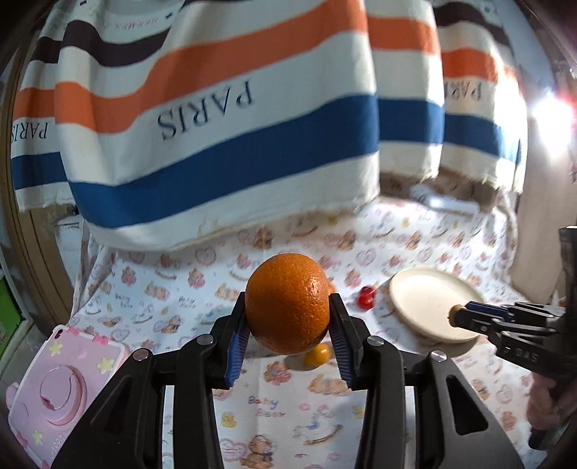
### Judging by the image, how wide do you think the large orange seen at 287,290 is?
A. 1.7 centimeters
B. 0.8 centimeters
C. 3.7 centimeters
C. 3.7 centimeters

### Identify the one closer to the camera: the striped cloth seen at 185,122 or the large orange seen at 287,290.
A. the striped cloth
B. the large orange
B. the large orange

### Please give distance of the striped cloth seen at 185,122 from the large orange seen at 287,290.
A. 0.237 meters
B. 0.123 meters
A. 0.237 meters

